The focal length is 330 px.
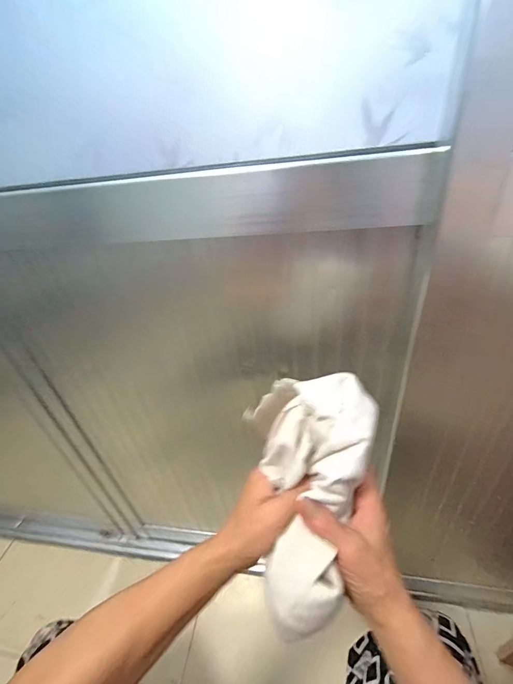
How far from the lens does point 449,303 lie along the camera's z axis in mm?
329

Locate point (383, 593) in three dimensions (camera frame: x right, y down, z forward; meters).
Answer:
(0.096, 0.190, 0.245)

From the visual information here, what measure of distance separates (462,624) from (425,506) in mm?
397

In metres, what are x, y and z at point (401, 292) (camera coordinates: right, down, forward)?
(0.160, -0.055, 0.359)

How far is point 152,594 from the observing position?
0.27 metres

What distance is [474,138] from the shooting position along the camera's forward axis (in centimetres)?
24.2

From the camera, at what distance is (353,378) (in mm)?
296

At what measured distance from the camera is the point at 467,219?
0.27 metres

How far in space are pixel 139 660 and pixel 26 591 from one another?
34.28 inches

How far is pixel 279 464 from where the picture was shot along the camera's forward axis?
286 mm

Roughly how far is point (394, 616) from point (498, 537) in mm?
454

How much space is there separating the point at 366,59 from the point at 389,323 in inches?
9.84

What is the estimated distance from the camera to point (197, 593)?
0.870 feet

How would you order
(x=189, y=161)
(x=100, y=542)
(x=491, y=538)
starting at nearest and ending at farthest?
(x=189, y=161) < (x=491, y=538) < (x=100, y=542)

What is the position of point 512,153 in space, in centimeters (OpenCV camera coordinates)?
(19.2, -14.1, 24.4)

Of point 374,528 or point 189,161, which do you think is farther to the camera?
point 189,161

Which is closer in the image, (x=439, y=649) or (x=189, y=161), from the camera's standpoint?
(x=439, y=649)

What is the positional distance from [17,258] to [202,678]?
2.901 ft

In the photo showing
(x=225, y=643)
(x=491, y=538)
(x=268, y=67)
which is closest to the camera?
(x=268, y=67)

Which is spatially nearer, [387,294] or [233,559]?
[233,559]

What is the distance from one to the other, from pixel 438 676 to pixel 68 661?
26.3 centimetres

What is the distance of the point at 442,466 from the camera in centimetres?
47.5

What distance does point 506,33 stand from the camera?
0.21m
